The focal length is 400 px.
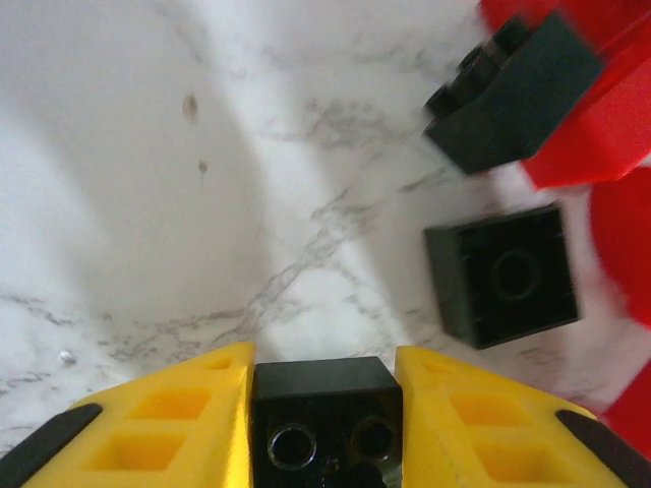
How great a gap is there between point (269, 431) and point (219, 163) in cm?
6.9

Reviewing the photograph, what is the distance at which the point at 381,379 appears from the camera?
89 mm

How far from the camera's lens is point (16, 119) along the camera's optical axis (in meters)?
0.100

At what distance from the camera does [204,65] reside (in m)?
0.108

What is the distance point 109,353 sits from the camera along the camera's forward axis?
106 millimetres

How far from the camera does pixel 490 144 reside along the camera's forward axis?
0.326 ft

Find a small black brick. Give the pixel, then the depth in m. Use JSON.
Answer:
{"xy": [326, 388], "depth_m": 0.084}

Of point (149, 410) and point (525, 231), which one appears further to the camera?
point (525, 231)

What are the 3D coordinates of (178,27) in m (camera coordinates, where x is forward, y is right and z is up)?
(0.107, -0.039, 0.058)

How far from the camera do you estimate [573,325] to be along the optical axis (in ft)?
0.427

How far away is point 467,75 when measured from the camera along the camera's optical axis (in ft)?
0.311

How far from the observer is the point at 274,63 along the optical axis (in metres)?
0.111

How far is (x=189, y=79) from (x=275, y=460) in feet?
0.314

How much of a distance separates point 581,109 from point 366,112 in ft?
0.179

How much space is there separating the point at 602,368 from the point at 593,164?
0.244 feet

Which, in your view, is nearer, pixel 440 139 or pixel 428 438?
pixel 428 438

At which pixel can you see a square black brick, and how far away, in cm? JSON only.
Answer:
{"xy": [504, 275], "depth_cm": 10.2}

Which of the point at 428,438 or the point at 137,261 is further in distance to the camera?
the point at 137,261

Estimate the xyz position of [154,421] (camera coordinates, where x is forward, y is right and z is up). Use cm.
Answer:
(6.1, -2.6, -2.8)
